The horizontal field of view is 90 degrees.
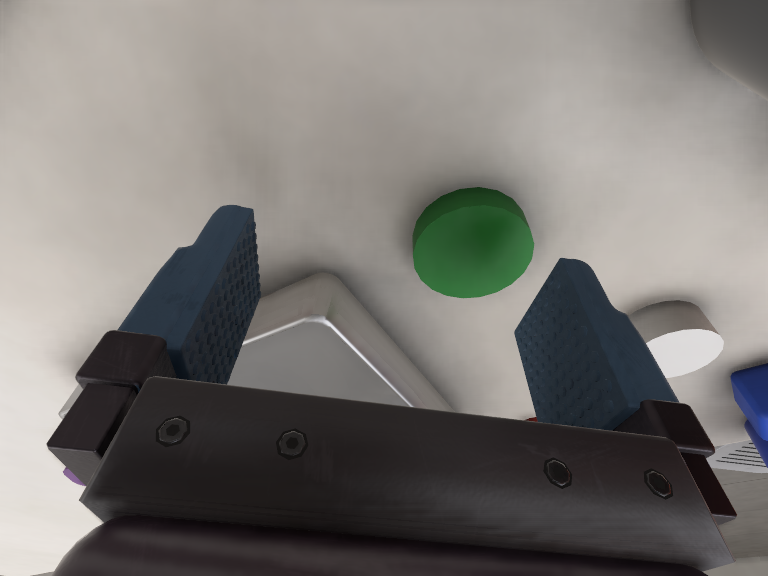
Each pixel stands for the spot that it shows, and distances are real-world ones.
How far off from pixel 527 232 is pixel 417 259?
0.142 feet

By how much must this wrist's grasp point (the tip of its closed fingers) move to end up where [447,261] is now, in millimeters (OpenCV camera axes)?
(20, -7, 27)

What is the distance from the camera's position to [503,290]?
187 mm

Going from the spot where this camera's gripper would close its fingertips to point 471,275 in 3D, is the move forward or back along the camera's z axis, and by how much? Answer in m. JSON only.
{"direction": "forward", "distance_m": 0.032}

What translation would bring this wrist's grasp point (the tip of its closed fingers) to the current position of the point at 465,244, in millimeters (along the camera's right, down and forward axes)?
(26, -14, 21)

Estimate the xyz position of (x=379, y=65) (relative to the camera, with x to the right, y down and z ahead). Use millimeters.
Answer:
(-1, -70, 121)

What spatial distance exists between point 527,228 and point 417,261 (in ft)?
0.144

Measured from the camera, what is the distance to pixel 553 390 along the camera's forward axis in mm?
115

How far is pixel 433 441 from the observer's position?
6.4 centimetres

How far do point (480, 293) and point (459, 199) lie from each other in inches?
1.81

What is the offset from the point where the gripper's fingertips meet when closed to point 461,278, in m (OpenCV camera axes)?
(0.027, -0.001, 0.034)

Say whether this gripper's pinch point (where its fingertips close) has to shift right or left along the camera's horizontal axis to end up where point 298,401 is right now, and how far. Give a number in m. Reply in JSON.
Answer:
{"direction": "left", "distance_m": 0.020}

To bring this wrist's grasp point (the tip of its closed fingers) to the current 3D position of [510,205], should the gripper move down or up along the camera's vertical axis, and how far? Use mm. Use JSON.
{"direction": "up", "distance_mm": 28}

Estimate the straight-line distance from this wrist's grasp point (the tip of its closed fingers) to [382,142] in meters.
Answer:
0.049

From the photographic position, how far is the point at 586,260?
0.172 m

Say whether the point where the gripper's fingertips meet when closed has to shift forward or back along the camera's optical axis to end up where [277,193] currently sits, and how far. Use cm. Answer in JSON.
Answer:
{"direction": "forward", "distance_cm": 2.3}

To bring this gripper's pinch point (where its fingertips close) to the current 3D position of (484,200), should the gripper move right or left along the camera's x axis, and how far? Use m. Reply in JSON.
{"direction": "right", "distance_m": 0.031}

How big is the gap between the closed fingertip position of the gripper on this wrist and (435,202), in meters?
0.040

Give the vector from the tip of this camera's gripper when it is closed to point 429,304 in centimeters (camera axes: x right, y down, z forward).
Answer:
(1.7, 1.2, 6.4)

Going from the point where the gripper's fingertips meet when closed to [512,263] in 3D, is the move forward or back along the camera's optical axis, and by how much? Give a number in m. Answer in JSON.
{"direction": "forward", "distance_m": 0.027}
